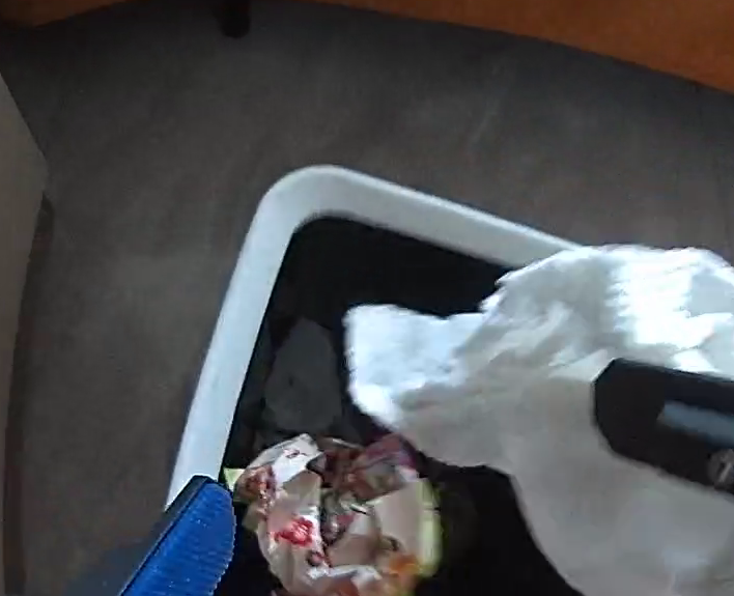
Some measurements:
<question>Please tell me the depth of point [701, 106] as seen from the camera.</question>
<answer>It's roughly 69.7 cm from the lens.</answer>
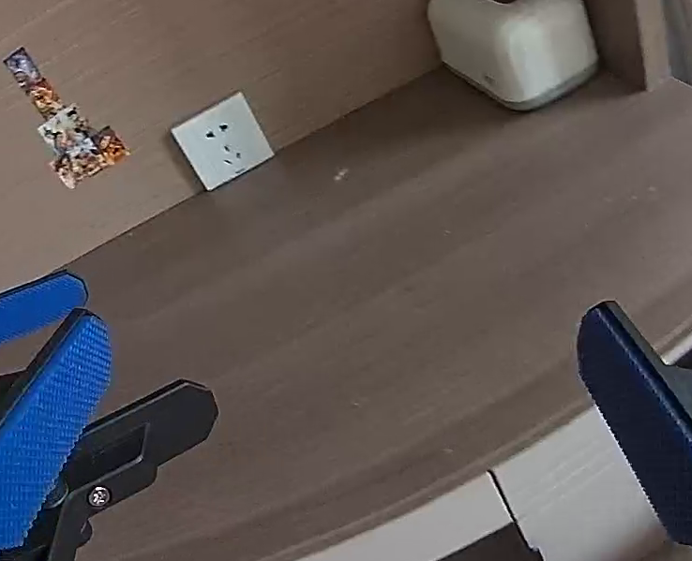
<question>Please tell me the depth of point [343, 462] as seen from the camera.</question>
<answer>It's roughly 33.6 cm from the lens.</answer>
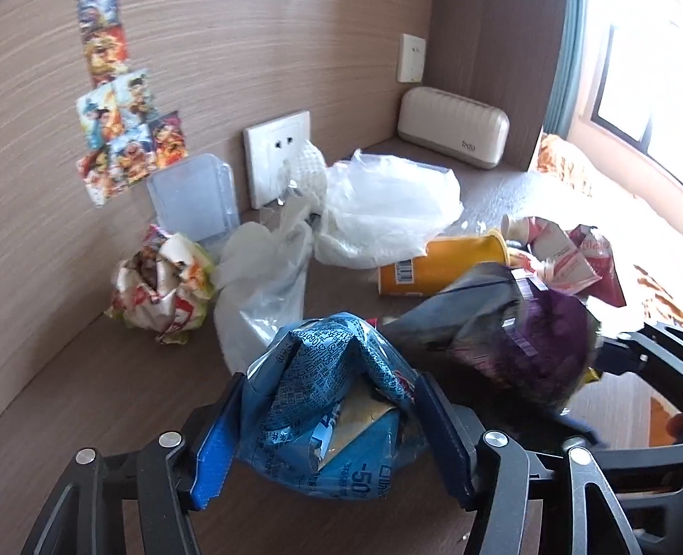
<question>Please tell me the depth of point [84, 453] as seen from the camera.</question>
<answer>It's roughly 5.2 cm from the lens.</answer>
